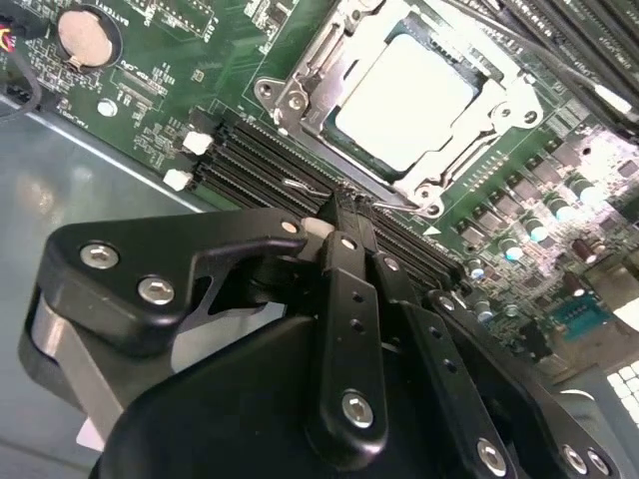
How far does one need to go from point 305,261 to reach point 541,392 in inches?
2.64

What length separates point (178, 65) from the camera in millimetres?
158

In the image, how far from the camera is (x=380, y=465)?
0.205 feet

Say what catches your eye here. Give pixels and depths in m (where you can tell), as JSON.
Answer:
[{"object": "green motherboard", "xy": [180, 80], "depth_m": 0.161}, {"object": "thin wire locking lever", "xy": [300, 187]}, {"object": "dull silver windowed cpu cover", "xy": [300, 95], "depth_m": 0.156}]

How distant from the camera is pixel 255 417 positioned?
6.1cm

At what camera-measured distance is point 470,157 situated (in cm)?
16.8

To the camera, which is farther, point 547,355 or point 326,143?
point 547,355

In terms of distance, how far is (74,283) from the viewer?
0.065 m

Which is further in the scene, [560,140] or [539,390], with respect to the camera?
[560,140]

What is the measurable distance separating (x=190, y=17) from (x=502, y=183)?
148 millimetres

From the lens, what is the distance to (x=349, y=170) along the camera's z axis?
0.585 ft

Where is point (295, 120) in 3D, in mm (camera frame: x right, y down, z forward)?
(-9, -49, 164)

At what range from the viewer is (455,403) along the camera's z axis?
0.236 feet

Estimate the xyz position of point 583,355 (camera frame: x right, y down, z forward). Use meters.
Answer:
(0.142, 0.063, 0.209)

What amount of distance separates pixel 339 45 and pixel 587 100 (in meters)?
0.099

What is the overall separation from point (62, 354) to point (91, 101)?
135 millimetres

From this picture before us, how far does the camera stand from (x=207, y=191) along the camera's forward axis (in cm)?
18.8

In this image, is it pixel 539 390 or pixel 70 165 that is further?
pixel 70 165
